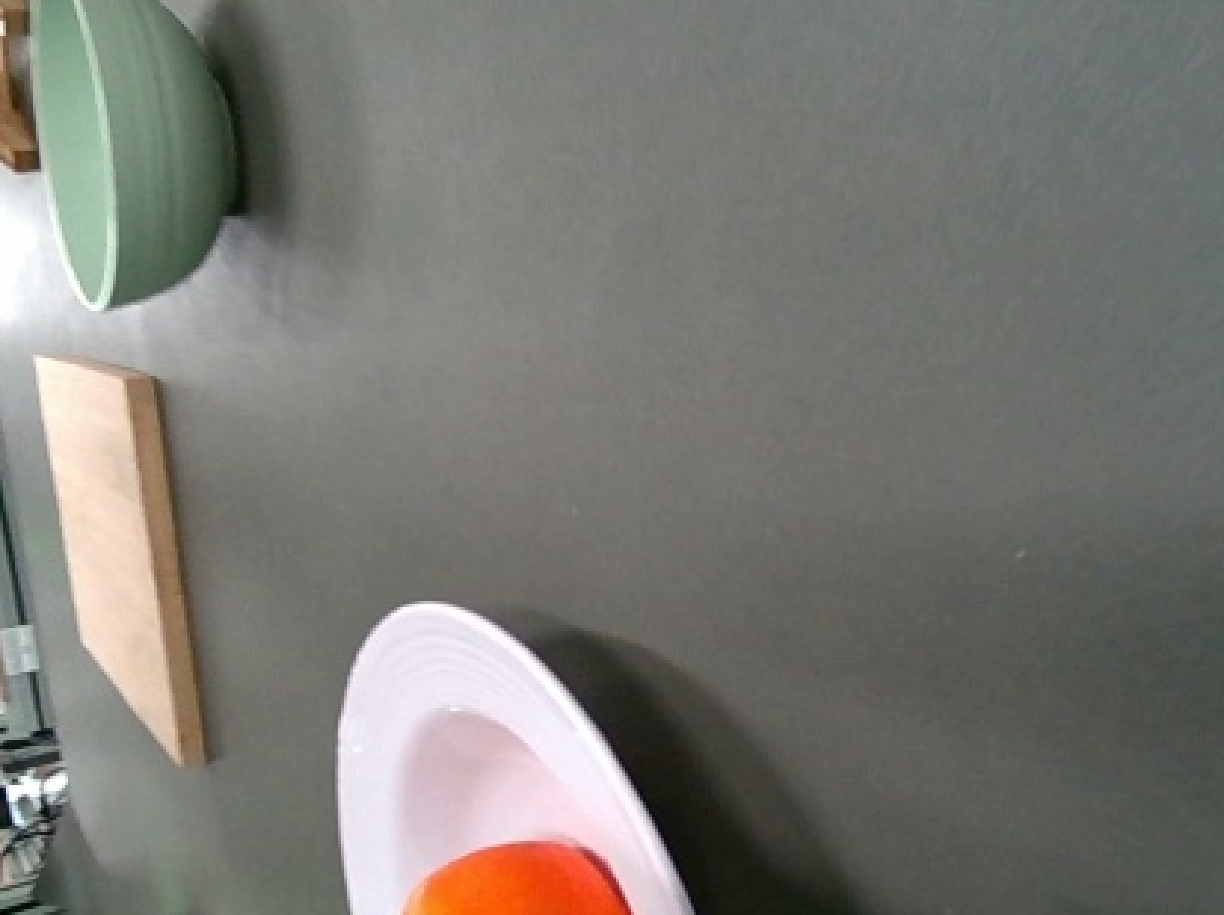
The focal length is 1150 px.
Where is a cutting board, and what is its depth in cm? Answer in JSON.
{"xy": [102, 416], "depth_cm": 70.8}
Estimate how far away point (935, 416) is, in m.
0.199
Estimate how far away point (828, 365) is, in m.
0.217
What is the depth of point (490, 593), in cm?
34.9
